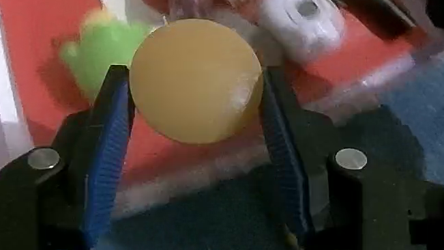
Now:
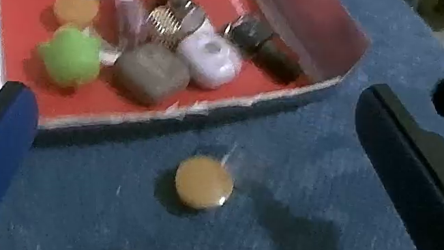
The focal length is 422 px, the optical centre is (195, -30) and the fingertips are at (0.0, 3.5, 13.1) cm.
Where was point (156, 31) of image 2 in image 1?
out of view
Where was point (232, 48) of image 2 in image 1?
out of view
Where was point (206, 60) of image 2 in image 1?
[301, 28]
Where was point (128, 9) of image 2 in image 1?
out of view
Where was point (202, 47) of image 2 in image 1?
[293, 8]
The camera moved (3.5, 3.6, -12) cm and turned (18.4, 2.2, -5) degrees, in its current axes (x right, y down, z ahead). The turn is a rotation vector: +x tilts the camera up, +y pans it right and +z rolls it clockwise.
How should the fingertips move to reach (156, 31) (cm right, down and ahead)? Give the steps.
In image 1: out of view, so can't triangulate
Depth ≈ 34.4 cm
Right of the camera = (x - centre x) · depth / focal length = (156 - 195) · 34.4 / 422 = -3.2 cm
Down from the camera = (y - centre y) · depth / focal length = (31 - (-30)) · 34.4 / 422 = 5.0 cm
Offset = (right, down, depth) - fingertips = (-3.2, 5.0, 34.4) - (0.0, 3.5, 13.1) = (-3.2, 1.5, 21.3) cm
Between the fingers? no
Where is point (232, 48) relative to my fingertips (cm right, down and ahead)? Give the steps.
In image 1: out of view, so can't triangulate
Depth ≈ 34.2 cm
Right of the camera = (x - centre x) · depth / focal length = (232 - 195) · 34.2 / 422 = 3.0 cm
Down from the camera = (y - centre y) · depth / focal length = (48 - (-30)) · 34.2 / 422 = 6.3 cm
Offset = (right, down, depth) - fingertips = (3.0, 6.3, 34.2) - (0.0, 3.5, 13.1) = (3.0, 2.8, 21.1) cm
Between the fingers? no
